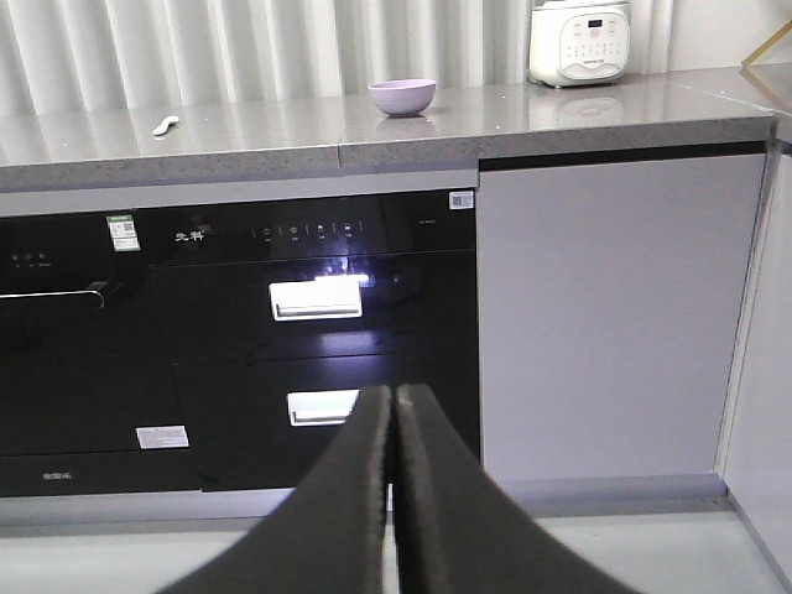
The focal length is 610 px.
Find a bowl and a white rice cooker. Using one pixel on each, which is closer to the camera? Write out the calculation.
Bowl: at (397, 98), depth ~ 118.9 cm
White rice cooker: at (578, 36), depth ~ 134.4 cm
Depths: 118.9 < 134.4
Answer: bowl
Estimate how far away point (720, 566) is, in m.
1.199
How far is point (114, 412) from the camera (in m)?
1.218
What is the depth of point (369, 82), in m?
1.594
